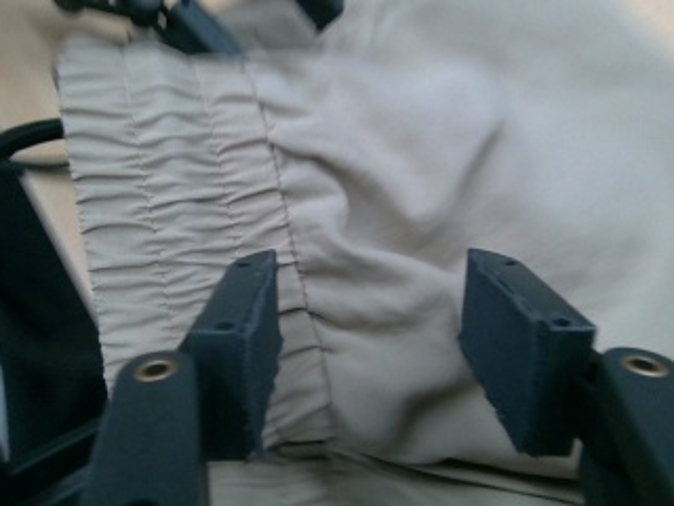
What's the camera's distance to point (664, 53)? Answer in centimetres.
Answer: 25.9
What depth would a depth sensor at the camera report for point (628, 315)? Answer in centimetres.
Answer: 18.0
What's the extra depth of point (592, 102) beyond point (57, 452)? Answer in centimetres.
Answer: 17.2
In this picture, how far from the camera is point (506, 325)? Answer in centimetres.
Answer: 8.3
How far from the camera would you say point (584, 405) is? Answer in centimetres.
Answer: 7.0
How far is point (17, 479) located from point (57, 452)? Answer in centimetres.
Answer: 0.5
distance from camera to point (17, 479)? Answer in centimetres.
Answer: 6.0
